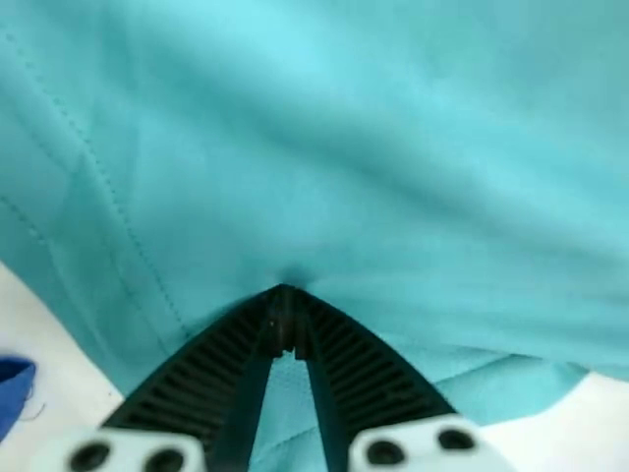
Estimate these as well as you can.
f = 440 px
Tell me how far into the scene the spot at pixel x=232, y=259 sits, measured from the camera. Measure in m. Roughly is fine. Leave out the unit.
0.12
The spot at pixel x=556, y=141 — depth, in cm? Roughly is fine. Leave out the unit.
11
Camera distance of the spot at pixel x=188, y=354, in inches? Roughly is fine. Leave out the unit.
4
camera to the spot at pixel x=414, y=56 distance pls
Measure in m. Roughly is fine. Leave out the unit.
0.11
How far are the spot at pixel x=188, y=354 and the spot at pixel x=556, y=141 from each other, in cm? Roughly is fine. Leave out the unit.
10
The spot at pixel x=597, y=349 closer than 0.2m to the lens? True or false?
true
